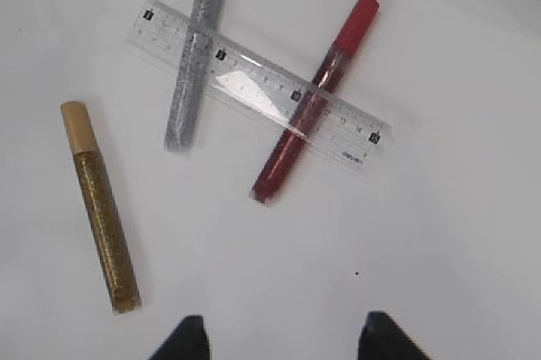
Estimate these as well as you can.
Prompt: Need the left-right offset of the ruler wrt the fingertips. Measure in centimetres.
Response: Left by 1.5 cm.

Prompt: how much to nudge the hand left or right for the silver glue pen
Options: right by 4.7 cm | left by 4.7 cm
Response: left by 4.7 cm

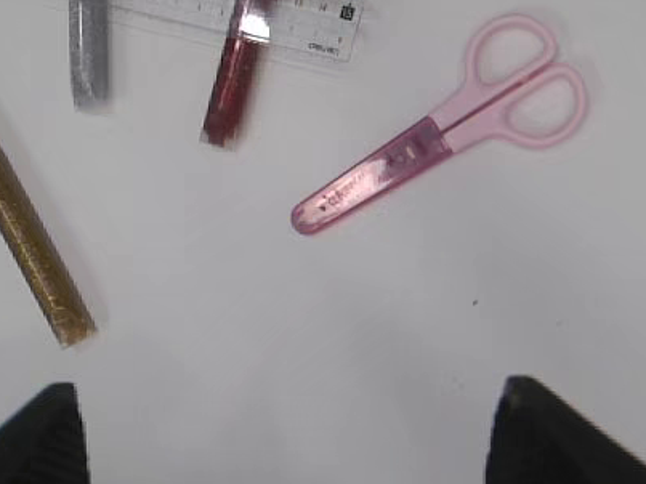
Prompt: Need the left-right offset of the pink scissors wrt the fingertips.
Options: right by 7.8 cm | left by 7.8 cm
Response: right by 7.8 cm

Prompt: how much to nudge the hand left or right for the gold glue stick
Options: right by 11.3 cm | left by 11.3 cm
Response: left by 11.3 cm

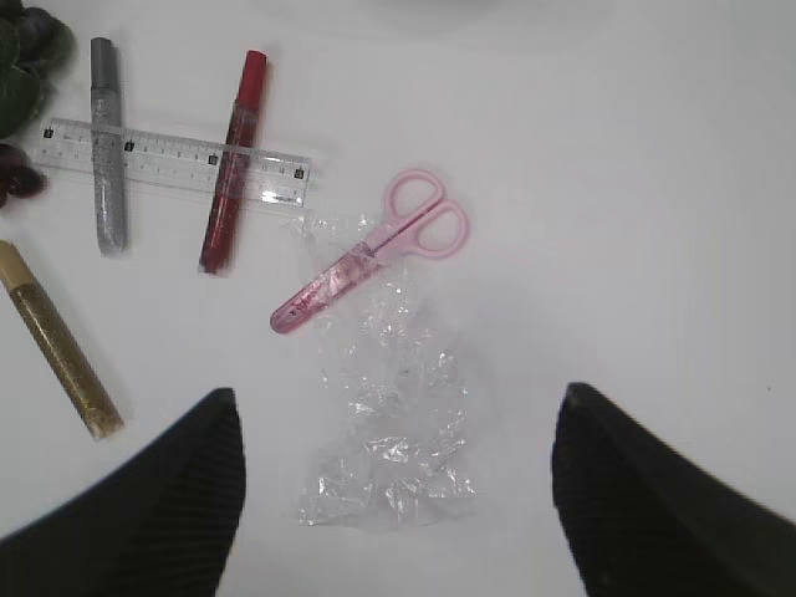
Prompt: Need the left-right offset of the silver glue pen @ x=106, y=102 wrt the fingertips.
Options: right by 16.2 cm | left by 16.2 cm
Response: left by 16.2 cm

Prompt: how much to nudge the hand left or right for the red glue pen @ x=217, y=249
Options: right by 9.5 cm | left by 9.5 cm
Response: left by 9.5 cm

